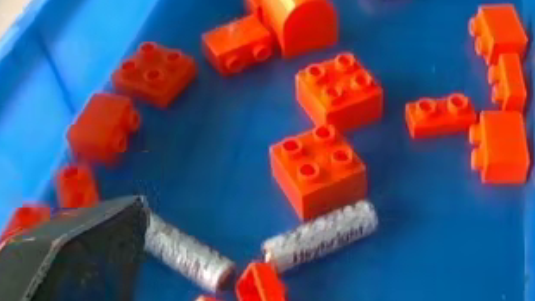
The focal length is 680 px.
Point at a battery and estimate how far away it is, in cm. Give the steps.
Location: (344, 227)
Edges: (265, 260), (375, 213)
Apparent size = sqrt((375 - 265)^2 + (260 - 213)^2) = 120 px
Real size ≈ 4.6 cm
Depth = focal length * real size / apparent size = 680 * 4.6 / 120 = 26.1 cm
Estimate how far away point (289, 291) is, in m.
0.25
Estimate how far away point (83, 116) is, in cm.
29.5
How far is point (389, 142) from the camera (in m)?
0.30
